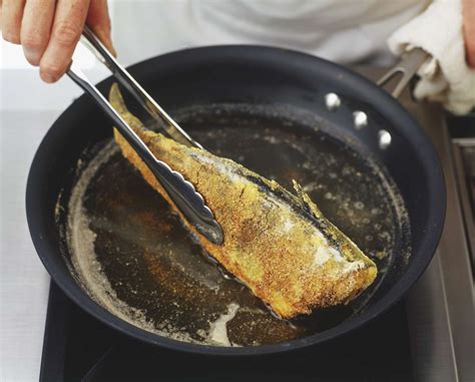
The distance between the lens and the frying pan near (252, 87) is 911 millimetres.
From where the picture was taken, the fish fillet near (262, 228) is about 764 millimetres away.
Seen from the camera, of the metal tongs and point (141, 38) the further one is point (141, 38).
The frying pan near (252, 87) lies at a distance from the fish fillet near (262, 228) of about 185 millimetres.
Between point (229, 61) and the pan rim, the greater distance from the camera belongs to point (229, 61).
The distance from the metal tongs near (165, 122) to the pan rim near (282, 346) is 227 millimetres.
